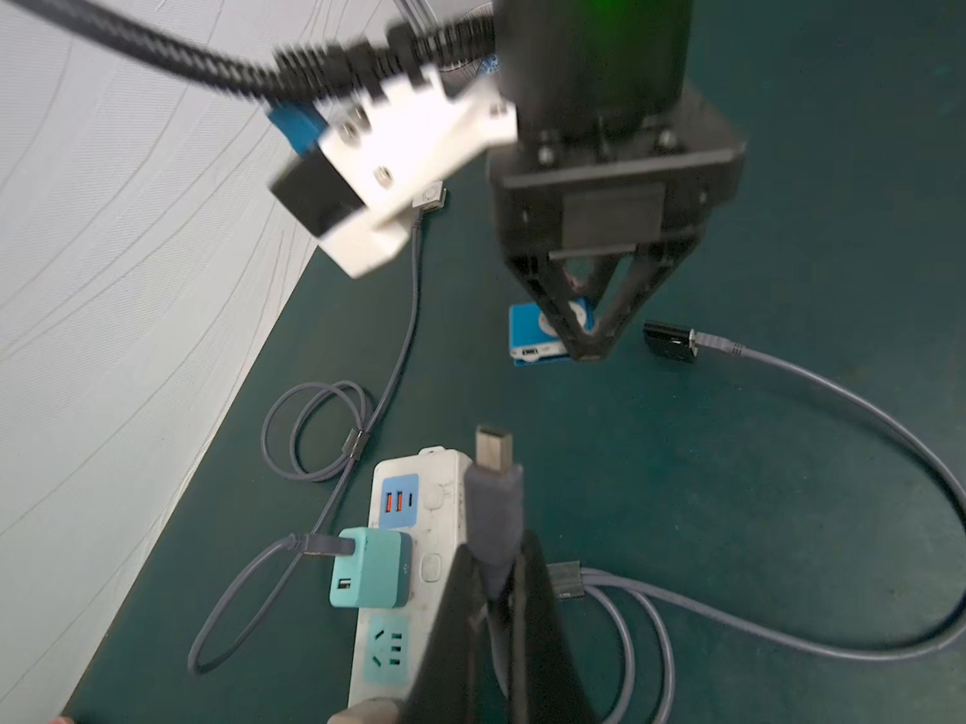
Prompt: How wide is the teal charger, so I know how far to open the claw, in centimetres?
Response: Looks like 4.8 cm.

